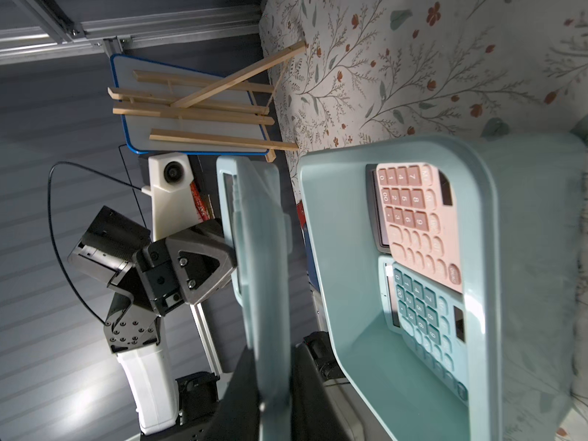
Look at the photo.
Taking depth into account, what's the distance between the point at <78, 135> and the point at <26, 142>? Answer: 10.7 cm
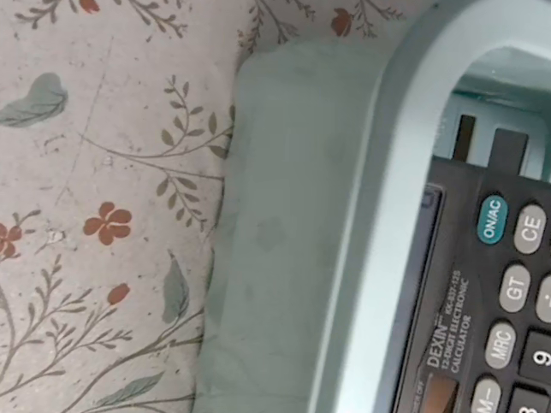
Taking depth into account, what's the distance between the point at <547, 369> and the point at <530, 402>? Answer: 1.4 cm
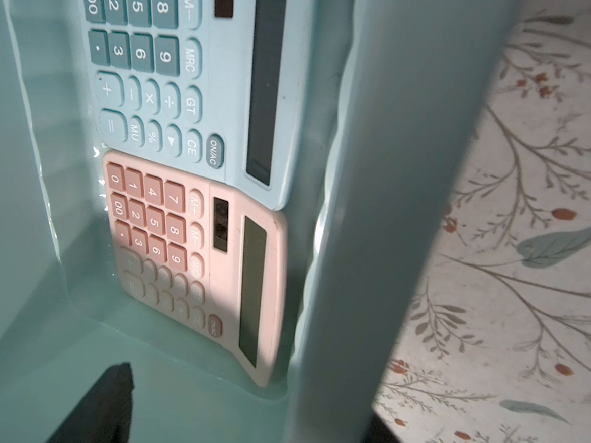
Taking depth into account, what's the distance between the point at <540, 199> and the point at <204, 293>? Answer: 19.0 cm
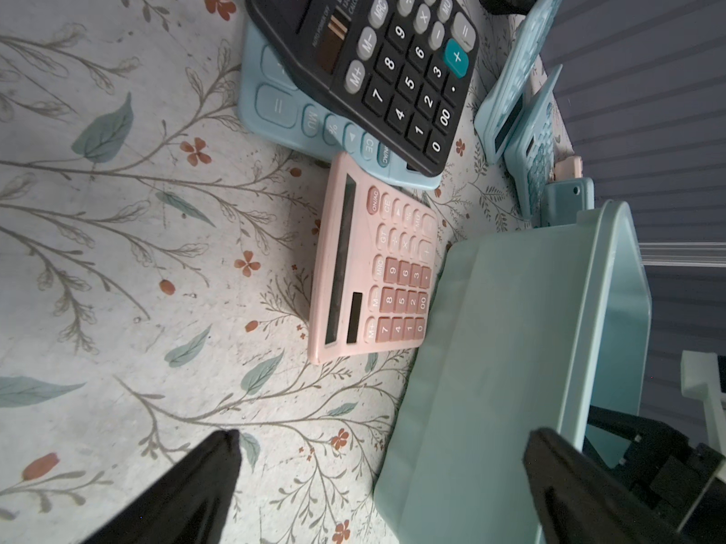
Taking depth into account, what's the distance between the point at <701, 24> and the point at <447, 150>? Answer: 43.9 cm
